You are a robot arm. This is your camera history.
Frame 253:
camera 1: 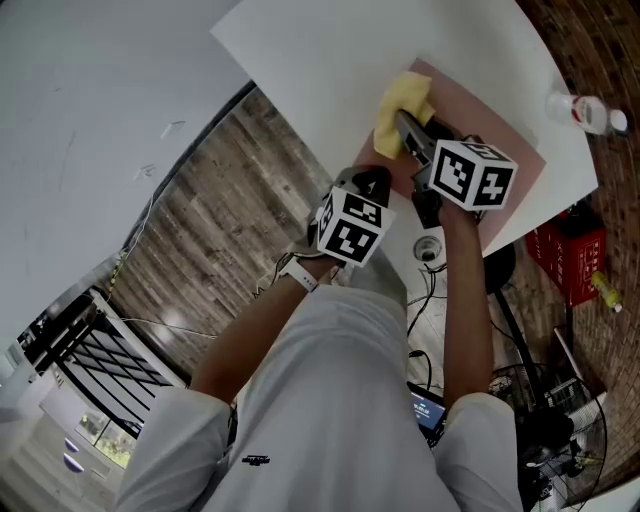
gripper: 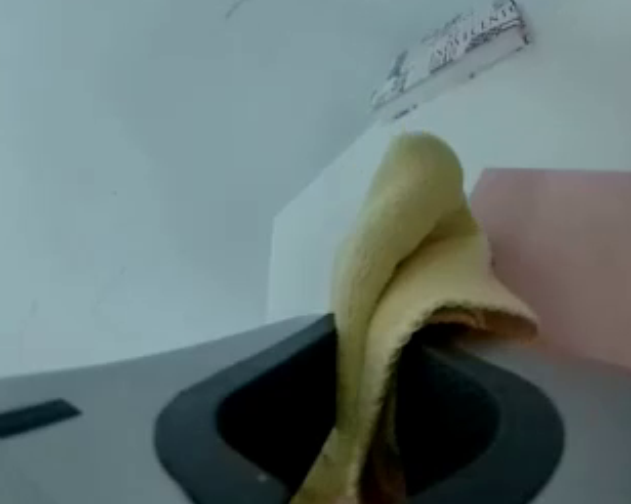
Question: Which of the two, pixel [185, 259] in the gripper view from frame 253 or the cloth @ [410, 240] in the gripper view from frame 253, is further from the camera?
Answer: pixel [185, 259] in the gripper view from frame 253

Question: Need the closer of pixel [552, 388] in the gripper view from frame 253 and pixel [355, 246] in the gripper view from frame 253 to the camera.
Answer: pixel [552, 388] in the gripper view from frame 253

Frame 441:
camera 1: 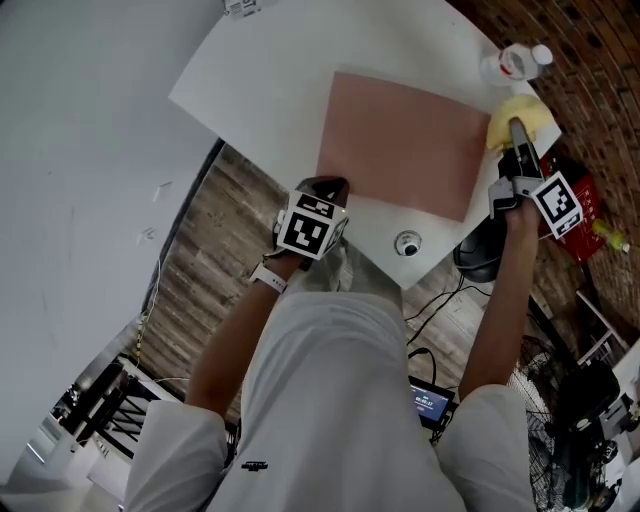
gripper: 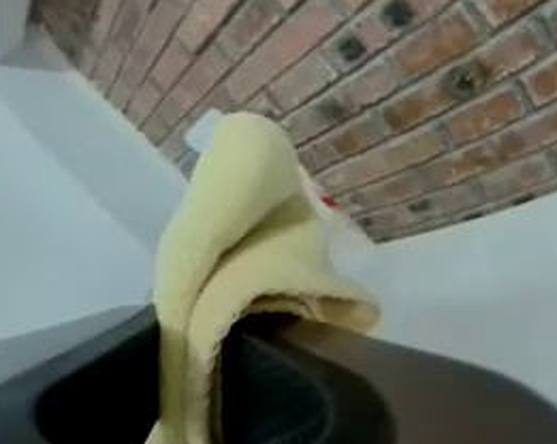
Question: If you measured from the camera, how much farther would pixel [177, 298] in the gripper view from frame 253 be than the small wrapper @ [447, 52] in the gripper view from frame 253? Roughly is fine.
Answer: about 0.46 m

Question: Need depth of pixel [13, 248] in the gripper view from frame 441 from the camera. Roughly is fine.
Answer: about 0.59 m

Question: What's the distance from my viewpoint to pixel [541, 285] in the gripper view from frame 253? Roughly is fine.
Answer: about 0.10 m

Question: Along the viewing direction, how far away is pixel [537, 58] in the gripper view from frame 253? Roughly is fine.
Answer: about 0.23 m

